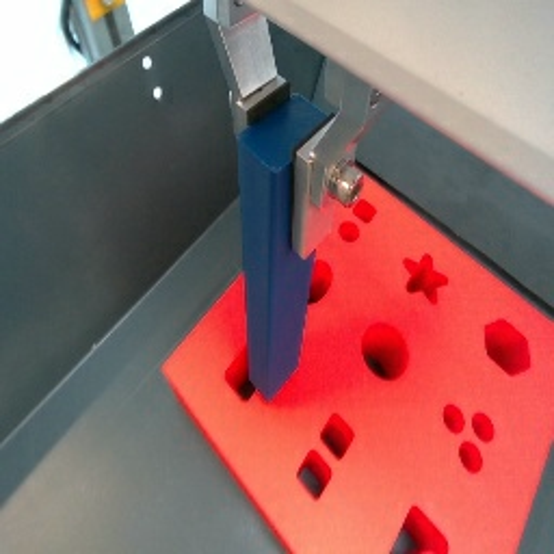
| z offset point <236, 161> from point <50, 416> | 8.6 centimeters. |
| farther from lens, point <223, 433> or point <503, 332> | Point <503, 332>. |
| camera range to point <431, 392> | 24.2 centimeters. |
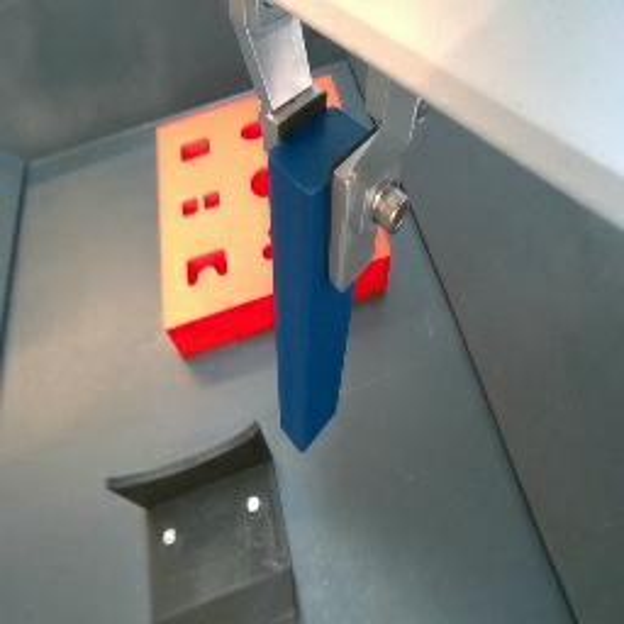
| z offset point <478, 505> from point <413, 45> | 25.7 centimeters. |
| farther from lens, point <281, 552> or point <447, 342> | Point <447, 342>. |
| camera range to point <140, 547> | 33.7 centimeters. |
